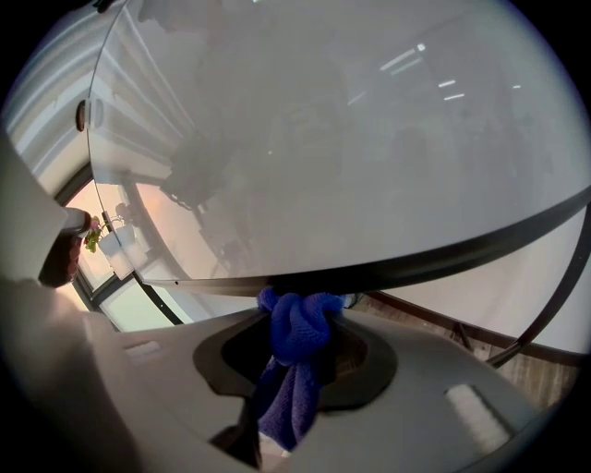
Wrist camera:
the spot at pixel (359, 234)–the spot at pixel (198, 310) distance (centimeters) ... 99.4
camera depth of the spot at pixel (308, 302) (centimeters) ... 8.6
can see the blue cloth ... Yes.
